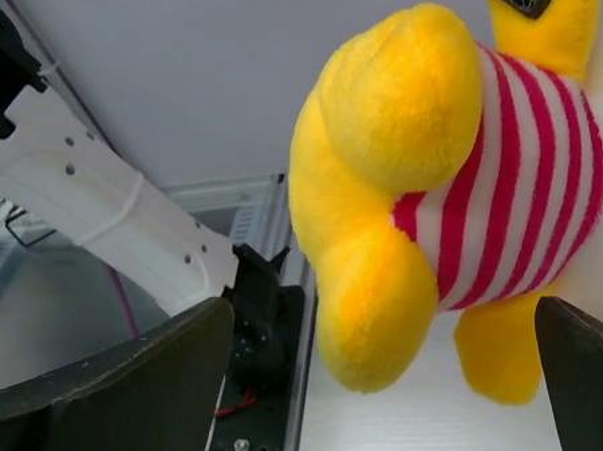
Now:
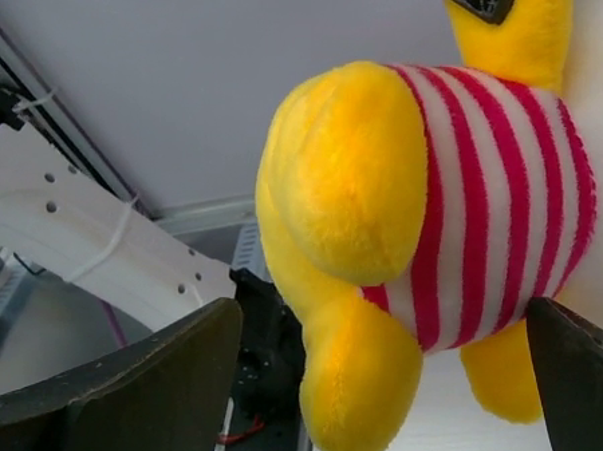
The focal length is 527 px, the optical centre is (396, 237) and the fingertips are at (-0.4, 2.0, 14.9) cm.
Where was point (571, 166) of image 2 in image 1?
[589, 145]
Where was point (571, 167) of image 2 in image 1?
[589, 146]
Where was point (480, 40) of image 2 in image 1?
[517, 31]
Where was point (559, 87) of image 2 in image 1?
[582, 78]
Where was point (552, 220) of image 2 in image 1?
[570, 187]
